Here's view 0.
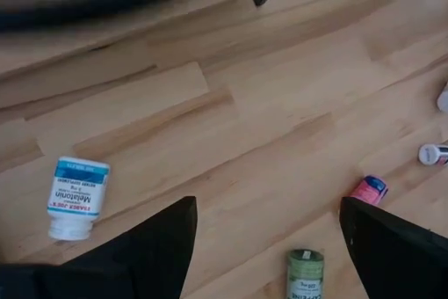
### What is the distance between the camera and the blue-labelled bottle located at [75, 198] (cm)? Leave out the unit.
28.9

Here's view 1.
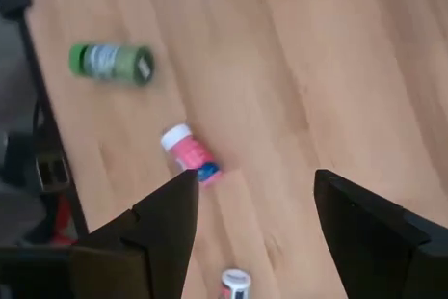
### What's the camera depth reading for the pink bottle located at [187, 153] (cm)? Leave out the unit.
36.1

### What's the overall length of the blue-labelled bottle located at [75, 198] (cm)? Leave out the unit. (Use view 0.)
8.3

